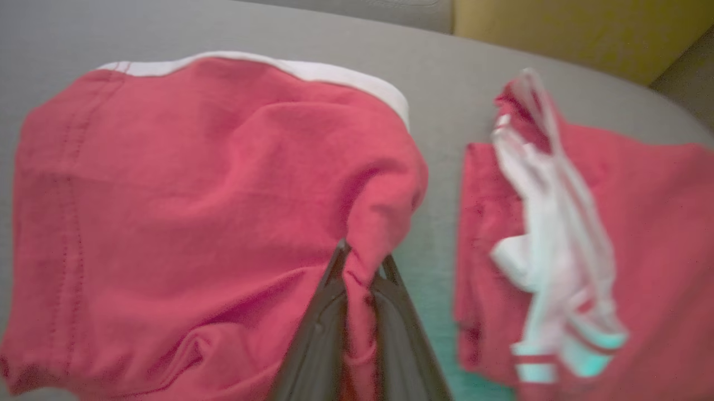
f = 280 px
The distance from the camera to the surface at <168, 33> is 22.2 cm.
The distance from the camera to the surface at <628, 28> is 33.3 cm.
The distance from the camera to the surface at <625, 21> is 32.8 cm.
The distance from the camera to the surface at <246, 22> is 23.5 cm.
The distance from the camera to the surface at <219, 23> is 23.4 cm.
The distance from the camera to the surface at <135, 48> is 20.8 cm.
